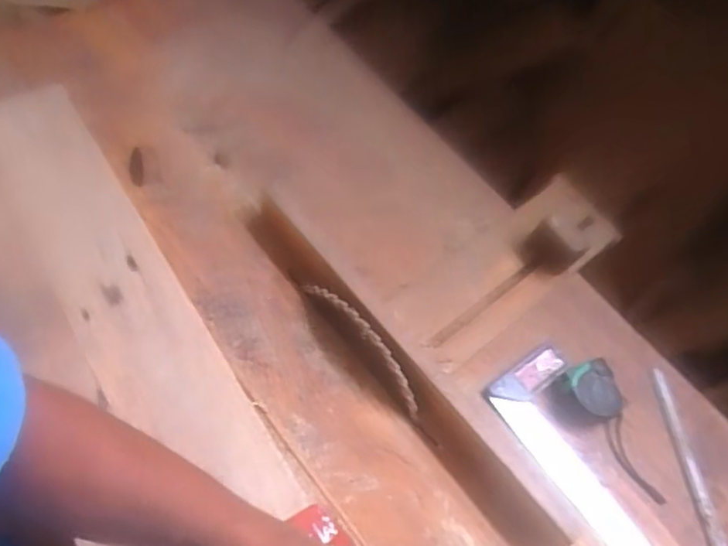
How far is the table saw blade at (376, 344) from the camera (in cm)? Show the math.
Opposite edges: (304, 285), (418, 417)
Physical span ~ 20.9 cm
Span in pixels = sqrt((418 - 304)**2 + (417 - 285)**2) = 174 px
Focal length ~ 620 px
Distance from the camera = focal length * physical span / span in pixels = 620 * 20.9 / 174 = 74.5 cm
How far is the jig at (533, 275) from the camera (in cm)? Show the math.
Opposite edges: (427, 347), (597, 209)
Physical span ~ 29.2 cm
Span in pixels = sqrt((597 - 427)**2 + (347 - 209)**2) = 219 px
Distance from the camera = focal length * physical span / span in pixels = 620 * 29.2 / 219 = 82.7 cm
